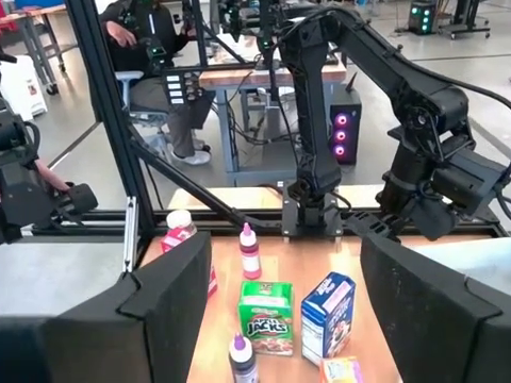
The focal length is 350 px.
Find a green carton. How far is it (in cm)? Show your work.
Position in the image: (265, 317)
Opposite edges: (240, 318), (292, 318)
Span in the image = 292 − 240 = 52 px
True span ≈ 7.2 cm
Distance = focal length × true span ÷ span in the image = 350 × 7.2 ÷ 52 = 48.5 cm
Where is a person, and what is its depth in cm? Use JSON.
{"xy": [147, 32], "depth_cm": 185.7}
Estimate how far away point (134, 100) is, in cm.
239.9
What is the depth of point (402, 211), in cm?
51.8
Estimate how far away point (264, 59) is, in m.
1.873
